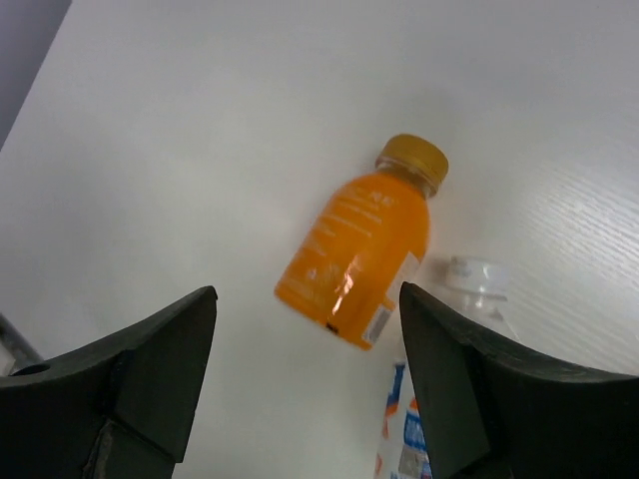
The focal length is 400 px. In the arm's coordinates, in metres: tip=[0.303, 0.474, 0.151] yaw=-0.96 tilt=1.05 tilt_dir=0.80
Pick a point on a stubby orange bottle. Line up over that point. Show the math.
Stubby orange bottle: pixel (359, 249)
Spot straight below the gripper: (342, 294)
Gap right in the picture ≈ 0.008 m
Gap up in the picture ≈ 0.022 m
Picture right, in the arm's axes = (cos(yaw), sin(yaw)) = (cos(-0.96), sin(-0.96)) = (0.574, -0.819)
Picture up, in the arm's axes = (-sin(yaw), cos(yaw)) = (0.819, 0.574)
Move = gap right × picture right + gap up × picture up = 0.008 × (0.574, -0.819) + 0.022 × (0.819, 0.574) = (0.023, 0.006) m
New position = tip + move = (0.303, 0.474) + (0.023, 0.006) = (0.326, 0.480) m
Length of the move = √(0.023² + 0.006²) = 0.024 m
Lined up before moving (within 0.02 m)? 0.024 ≥ 0.02, so no
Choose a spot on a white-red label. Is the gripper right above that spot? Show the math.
White-red label: pixel (409, 441)
Spot straight below the gripper: (342, 294)
Gap right in the picture ≈ 0.029 m
Gap up in the picture ≈ -0.069 m
Picture right, in the arm's axes = (cos(yaw), sin(yaw)) = (cos(-0.96), sin(-0.96)) = (0.574, -0.819)
Picture up, in the arm's axes = (-sin(yaw), cos(yaw)) = (0.819, 0.574)
Move = gap right × picture right + gap up × picture up = 0.029 × (0.574, -0.819) + (-0.069) × (0.819, 0.574) = (-0.040, -0.063) m
New position = tip + move = (0.303, 0.474) + (-0.040, -0.063) = (0.263, 0.411) m
Length of the move = √((-0.040)² + (-0.063)²) = 0.075 m
Lined up (within 0.02 m)? 0.075 ≥ 0.02, so no
